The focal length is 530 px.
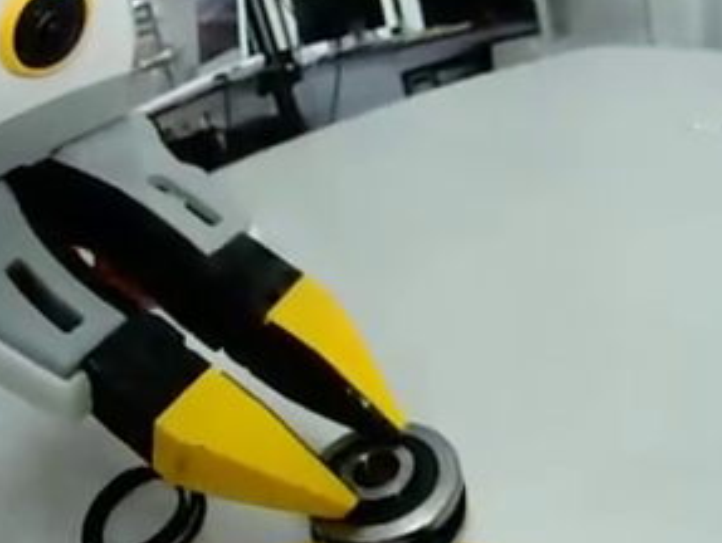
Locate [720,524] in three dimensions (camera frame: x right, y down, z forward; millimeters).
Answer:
(91, 64, 101)

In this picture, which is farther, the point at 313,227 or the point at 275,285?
the point at 313,227

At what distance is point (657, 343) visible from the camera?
171 millimetres

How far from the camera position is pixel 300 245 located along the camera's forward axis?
0.34 m

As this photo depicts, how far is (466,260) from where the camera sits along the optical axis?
0.875 ft

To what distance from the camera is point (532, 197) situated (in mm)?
323

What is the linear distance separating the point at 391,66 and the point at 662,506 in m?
2.14

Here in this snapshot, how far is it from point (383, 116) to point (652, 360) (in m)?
0.58

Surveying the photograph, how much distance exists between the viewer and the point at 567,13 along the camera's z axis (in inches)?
59.59

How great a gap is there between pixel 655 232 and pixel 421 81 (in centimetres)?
202.1

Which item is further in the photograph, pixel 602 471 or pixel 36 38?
pixel 602 471

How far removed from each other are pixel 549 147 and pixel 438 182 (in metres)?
0.11

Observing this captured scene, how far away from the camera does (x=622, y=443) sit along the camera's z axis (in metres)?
0.14

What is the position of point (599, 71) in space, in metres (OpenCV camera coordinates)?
(0.358, -0.307, 0.708)

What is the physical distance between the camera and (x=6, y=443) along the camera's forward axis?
0.21 meters

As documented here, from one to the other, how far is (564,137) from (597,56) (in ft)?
1.84

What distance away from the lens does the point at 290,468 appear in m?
0.11

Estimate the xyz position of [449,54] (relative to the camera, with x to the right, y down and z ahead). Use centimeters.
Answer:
(35.9, -91.3, 207.4)

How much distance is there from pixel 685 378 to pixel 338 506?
0.12 m

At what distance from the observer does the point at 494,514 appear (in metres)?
0.13

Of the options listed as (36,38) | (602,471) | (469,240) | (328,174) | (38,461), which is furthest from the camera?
(328,174)

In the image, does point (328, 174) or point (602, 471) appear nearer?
point (602, 471)

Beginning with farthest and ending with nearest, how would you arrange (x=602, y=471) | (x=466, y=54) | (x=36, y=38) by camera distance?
(x=466, y=54), (x=602, y=471), (x=36, y=38)
